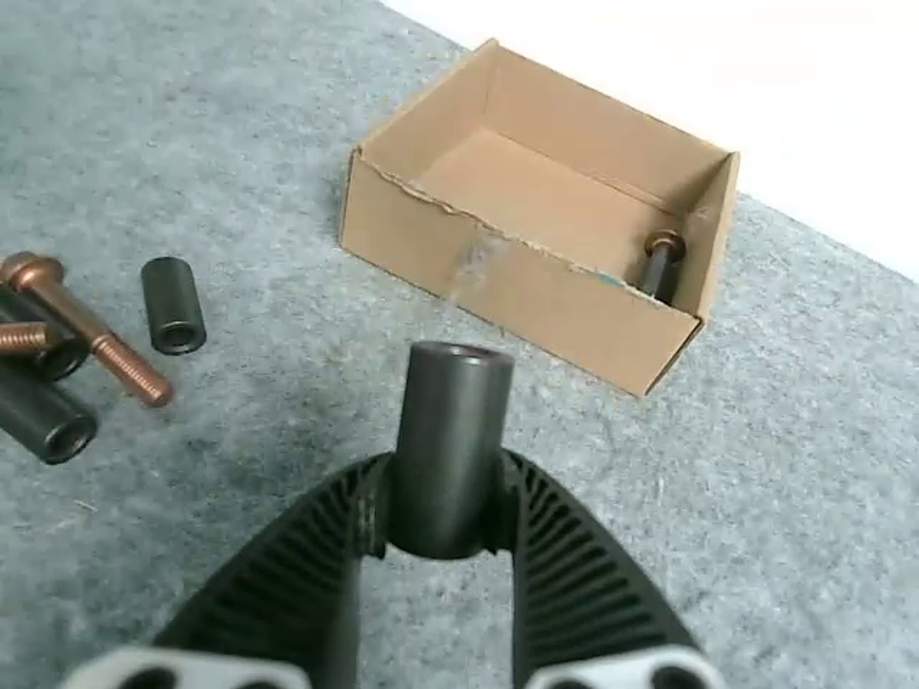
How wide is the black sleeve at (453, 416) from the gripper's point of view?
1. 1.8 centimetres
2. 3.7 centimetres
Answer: 1.
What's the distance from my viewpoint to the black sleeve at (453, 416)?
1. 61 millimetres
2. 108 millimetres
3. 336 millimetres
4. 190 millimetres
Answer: 2.
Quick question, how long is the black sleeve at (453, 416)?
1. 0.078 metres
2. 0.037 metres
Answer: 2.
